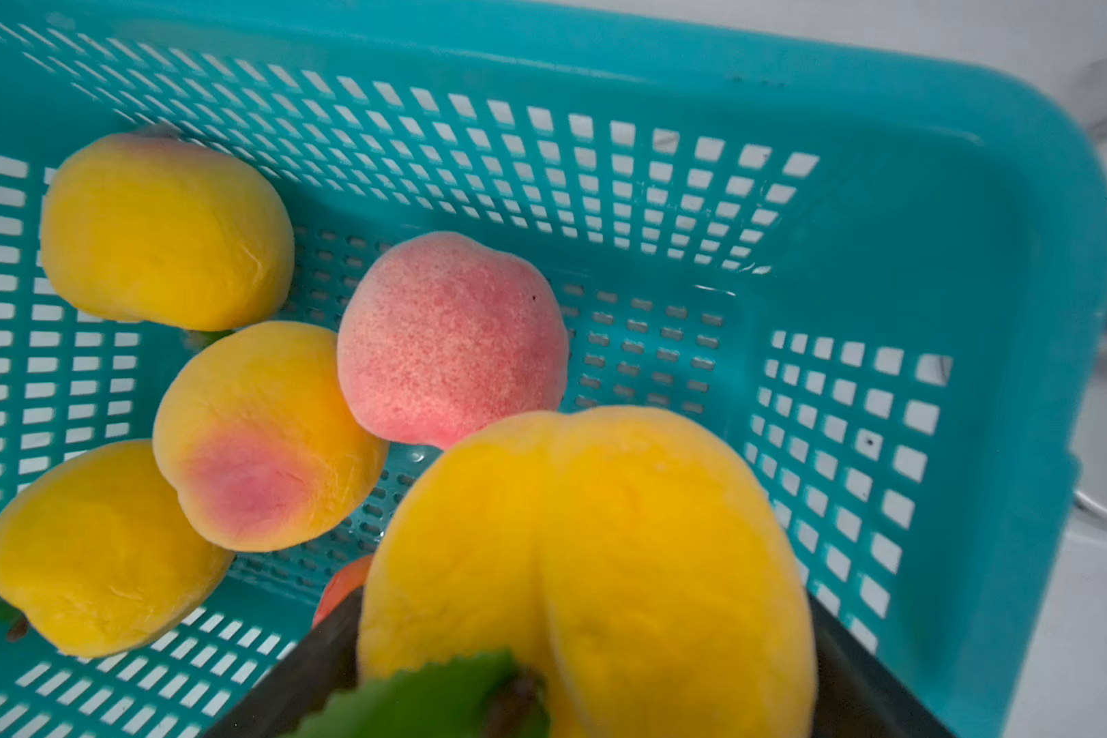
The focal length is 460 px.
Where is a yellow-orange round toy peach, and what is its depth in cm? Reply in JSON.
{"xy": [270, 461], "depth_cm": 15.2}
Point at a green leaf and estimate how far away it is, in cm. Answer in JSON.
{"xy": [475, 683], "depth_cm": 6.2}
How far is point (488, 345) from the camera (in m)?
0.140
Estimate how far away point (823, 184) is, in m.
0.109
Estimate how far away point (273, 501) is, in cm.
15.5
